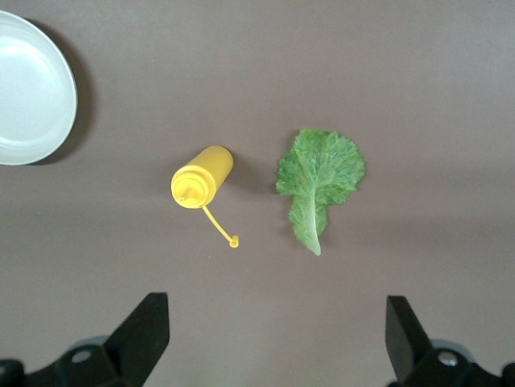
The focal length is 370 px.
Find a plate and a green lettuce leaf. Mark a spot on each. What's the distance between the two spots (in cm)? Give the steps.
Plate: at (35, 80), depth: about 49.5 cm
Green lettuce leaf: at (320, 170), depth: about 51.3 cm
Gap across the image: about 40.3 cm
Depth gap = 51.3 - 49.5 = 1.8 cm
Distance = sqrt(gap across the image^2 + depth gap^2) = sqrt(40.3^2 + 1.8^2) = 40.3 cm
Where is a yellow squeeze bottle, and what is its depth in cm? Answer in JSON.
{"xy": [197, 181], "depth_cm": 38.3}
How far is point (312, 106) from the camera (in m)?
0.51
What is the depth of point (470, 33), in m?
0.49
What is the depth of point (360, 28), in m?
0.49
